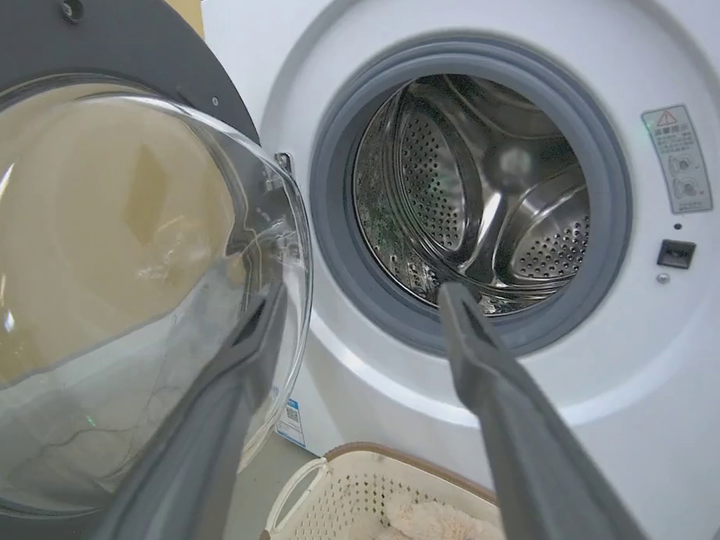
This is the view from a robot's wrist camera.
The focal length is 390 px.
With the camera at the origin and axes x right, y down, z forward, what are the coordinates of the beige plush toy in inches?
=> (3.5, 12.0, 17.5)
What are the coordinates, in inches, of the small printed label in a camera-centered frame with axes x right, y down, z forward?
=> (8.9, -4.3, 10.7)
